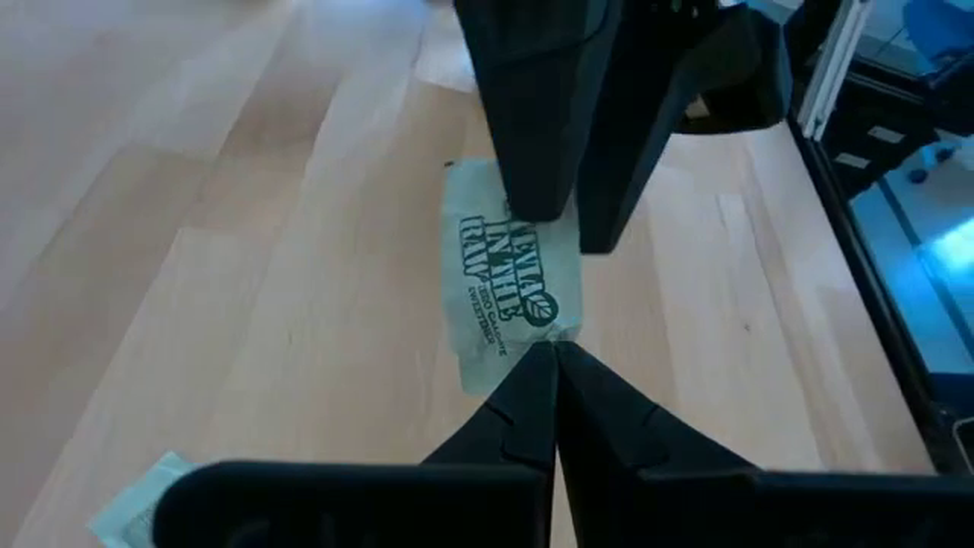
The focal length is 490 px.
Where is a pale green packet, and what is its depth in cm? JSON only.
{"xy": [119, 525], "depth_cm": 18.3}
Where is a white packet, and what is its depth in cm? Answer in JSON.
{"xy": [509, 258], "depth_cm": 11.6}
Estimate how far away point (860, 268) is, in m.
0.404
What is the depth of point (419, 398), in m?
0.243
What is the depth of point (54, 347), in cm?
20.8
